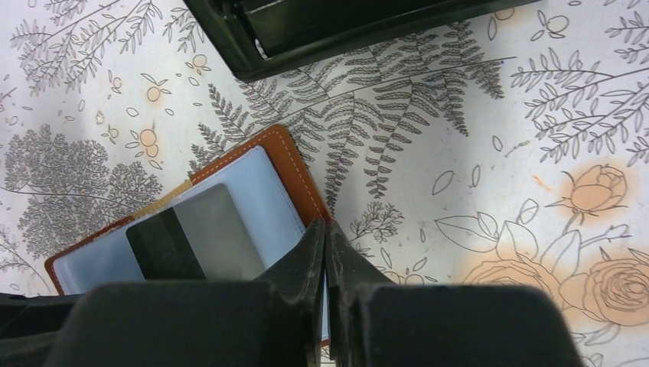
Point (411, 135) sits 14.2 cm from the camera.
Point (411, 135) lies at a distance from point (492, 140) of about 3.2 cm.
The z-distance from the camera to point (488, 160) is 13.4 cm.
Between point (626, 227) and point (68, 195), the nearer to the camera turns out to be point (626, 227).
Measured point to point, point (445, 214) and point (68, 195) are 22.0 cm apart.
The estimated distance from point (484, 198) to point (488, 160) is 1.6 cm.
